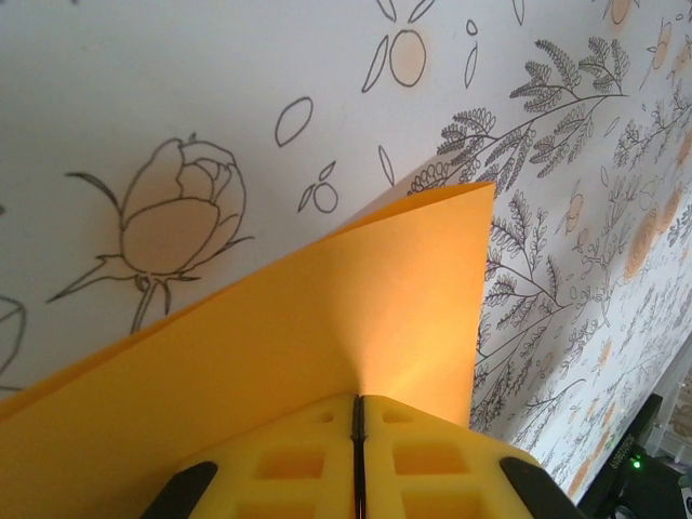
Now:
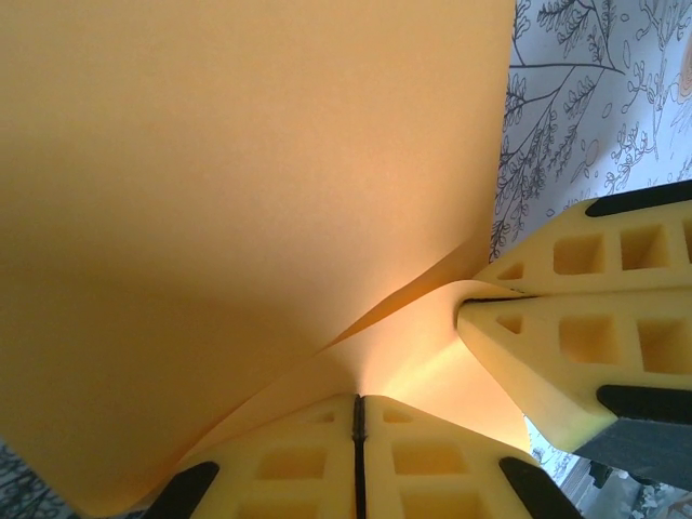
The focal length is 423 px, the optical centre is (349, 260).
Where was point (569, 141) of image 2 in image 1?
[525, 369]
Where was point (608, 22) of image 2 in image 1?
[555, 288]
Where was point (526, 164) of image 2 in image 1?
[489, 404]
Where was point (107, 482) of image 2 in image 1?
out of view
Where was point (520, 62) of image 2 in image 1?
[483, 357]
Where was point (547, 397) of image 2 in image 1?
out of view
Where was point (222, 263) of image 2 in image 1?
out of view
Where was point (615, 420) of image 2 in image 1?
out of view
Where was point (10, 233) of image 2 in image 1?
out of view
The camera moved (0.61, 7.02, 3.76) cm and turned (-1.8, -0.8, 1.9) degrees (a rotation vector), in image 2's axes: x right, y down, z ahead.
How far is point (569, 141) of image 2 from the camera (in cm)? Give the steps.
Match in image 1: (525, 369)
Lens distortion: small
Corrected for the turn = (525, 369) rotated by (1.8, 0.8, -1.9) degrees = (534, 350)
Shift in y = 350 − 141 = 209 px
Pixels from centre = 350 − 260 = 90 px
Depth = (focal length × move down − pixels from centre × move ahead) ÷ shift = (423 × 7.02 − 90 × 3.76) ÷ 209 = (2969.46 − 338.4) ÷ 209 = 2631.06 ÷ 209 = 12.6 cm
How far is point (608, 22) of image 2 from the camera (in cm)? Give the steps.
Match in image 1: (555, 288)
Lens distortion: small
Corrected for the turn = (555, 288) rotated by (1.8, 0.8, -1.9) degrees = (563, 268)
Shift in y = 268 − 22 = 246 px
Pixels from centre = 268 − 260 = 8 px
Depth = (focal length × move down − pixels from centre × move ahead) ÷ shift = (423 × 7.02 − 8 × 3.76) ÷ 246 = (2969.46 − 30.08) ÷ 246 = 2939.38 ÷ 246 = 11.9 cm
